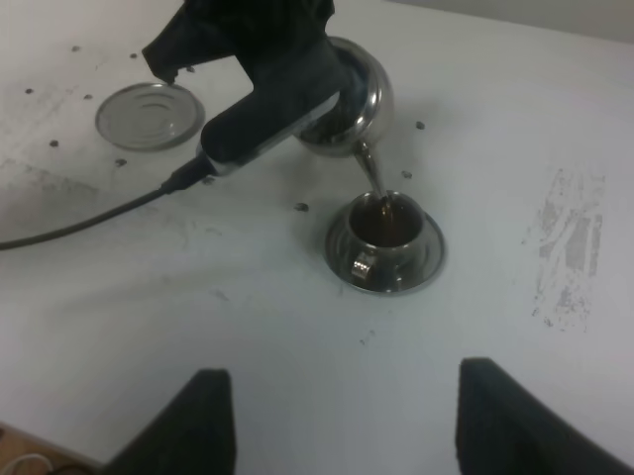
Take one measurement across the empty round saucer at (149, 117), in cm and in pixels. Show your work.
Real size: about 10.2 cm
Opposite edges: (95, 117), (204, 117)
Size in pixels = 204 - 95 = 109 px
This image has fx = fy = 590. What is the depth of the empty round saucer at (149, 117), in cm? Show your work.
Depth = focal length * real size / size in pixels = 590 * 10.2 / 109 = 55.2 cm
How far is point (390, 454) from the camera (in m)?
0.36
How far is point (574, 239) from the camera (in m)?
0.47
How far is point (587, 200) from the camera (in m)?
0.50
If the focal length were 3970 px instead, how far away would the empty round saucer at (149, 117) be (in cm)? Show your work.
Depth = focal length * real size / size in pixels = 3970 * 10.2 / 109 = 371.5 cm
